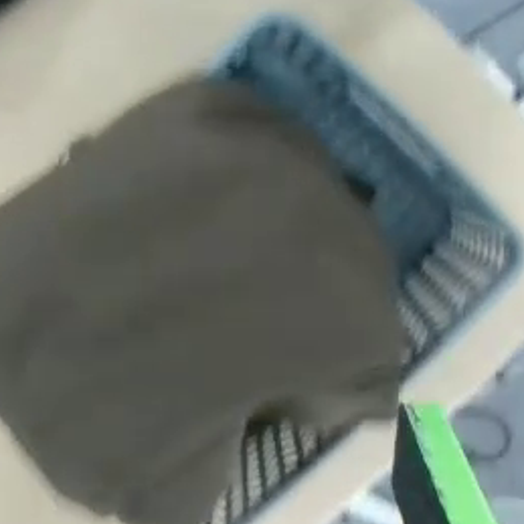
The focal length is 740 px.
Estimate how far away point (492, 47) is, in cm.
136.4
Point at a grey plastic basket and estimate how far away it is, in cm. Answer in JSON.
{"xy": [456, 251], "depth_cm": 50.9}
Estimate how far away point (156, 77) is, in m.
0.528
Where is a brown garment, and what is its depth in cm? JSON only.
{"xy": [191, 282], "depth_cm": 34.4}
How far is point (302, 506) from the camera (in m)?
0.606
